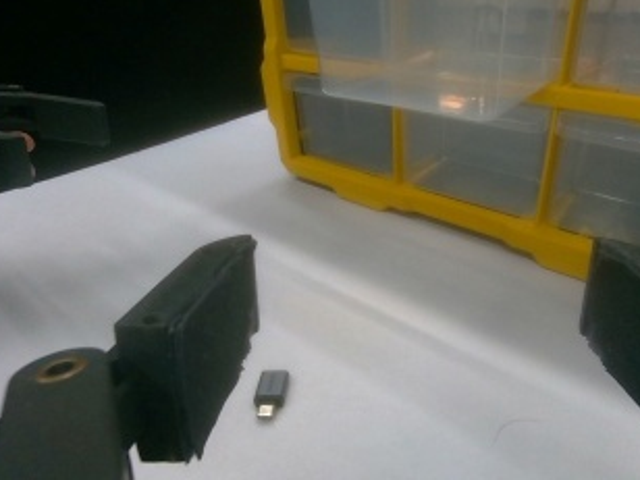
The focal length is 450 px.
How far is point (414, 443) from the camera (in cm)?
20.3
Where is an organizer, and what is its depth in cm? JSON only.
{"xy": [562, 248], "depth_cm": 29.8}
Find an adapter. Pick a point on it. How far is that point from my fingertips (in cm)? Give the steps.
Where the fingertips would meet: pixel (413, 256), depth: about 11.2 cm
Adapter: pixel (271, 393), depth: about 22.1 cm
Ahead = object depth - fingertip depth = 22.1 - 11.2 = 10.9 cm
Right of the fingertips: about -6.1 cm
Down from the fingertips: about 7.4 cm
Distance = sqrt(ahead^2 + right^2 + down^2) = sqrt(10.9^2 + (-6.1)^2 + 7.4^2) = 14.5 cm
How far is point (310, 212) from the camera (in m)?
0.395
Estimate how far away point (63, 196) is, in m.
0.444
